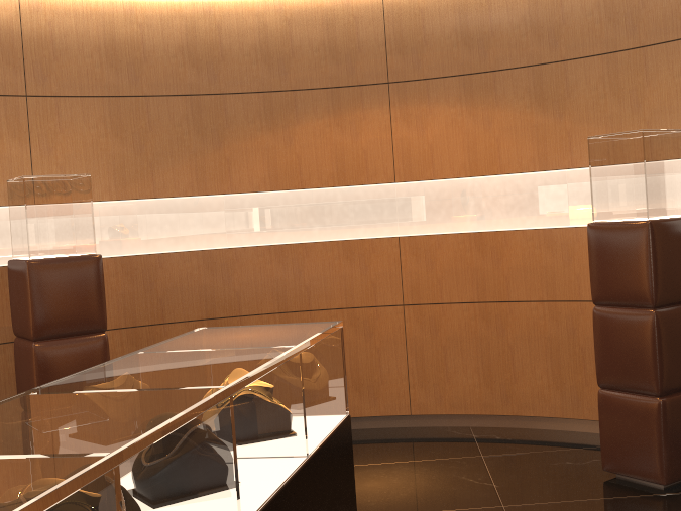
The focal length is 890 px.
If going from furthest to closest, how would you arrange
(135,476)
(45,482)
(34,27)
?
(34,27) → (135,476) → (45,482)

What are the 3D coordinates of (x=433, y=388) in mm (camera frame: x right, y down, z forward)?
(694, 993, 6672)

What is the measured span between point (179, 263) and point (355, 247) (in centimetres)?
130

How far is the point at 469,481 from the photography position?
535cm

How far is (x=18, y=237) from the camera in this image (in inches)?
223

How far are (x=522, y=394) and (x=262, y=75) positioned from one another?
120 inches

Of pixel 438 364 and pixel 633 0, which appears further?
pixel 438 364

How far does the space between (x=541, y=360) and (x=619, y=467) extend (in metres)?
1.33

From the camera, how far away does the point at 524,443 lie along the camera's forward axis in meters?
6.06

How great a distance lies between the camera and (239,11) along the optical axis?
6.69 metres

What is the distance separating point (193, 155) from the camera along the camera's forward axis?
6682 millimetres

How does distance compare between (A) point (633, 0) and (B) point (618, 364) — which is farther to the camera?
(A) point (633, 0)

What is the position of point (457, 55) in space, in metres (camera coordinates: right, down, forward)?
(0.85, -1.45, 6.43)

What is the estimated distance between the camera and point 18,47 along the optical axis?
6.24 metres

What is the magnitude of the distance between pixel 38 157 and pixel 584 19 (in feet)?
12.6

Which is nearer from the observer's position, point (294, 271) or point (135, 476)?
point (135, 476)

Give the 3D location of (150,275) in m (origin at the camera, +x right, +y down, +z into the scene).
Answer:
(-1.37, 0.14, 6.63)

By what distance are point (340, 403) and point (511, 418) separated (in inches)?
132

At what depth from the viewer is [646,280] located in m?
4.80

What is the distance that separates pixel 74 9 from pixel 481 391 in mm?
3991

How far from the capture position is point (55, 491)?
1536 mm

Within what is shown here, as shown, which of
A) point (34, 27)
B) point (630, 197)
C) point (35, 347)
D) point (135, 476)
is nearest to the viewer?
point (135, 476)

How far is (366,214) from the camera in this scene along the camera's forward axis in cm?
672
